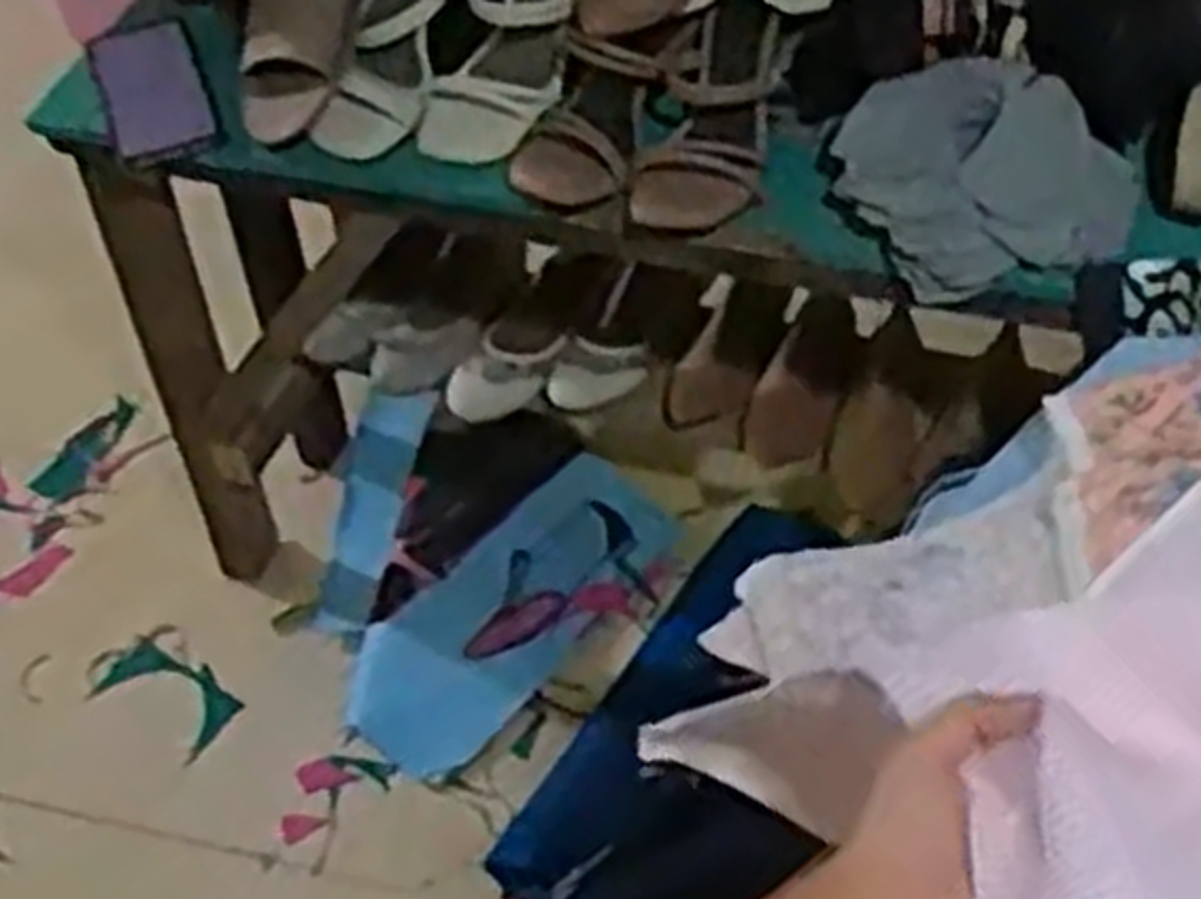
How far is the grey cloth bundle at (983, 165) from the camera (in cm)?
112.6
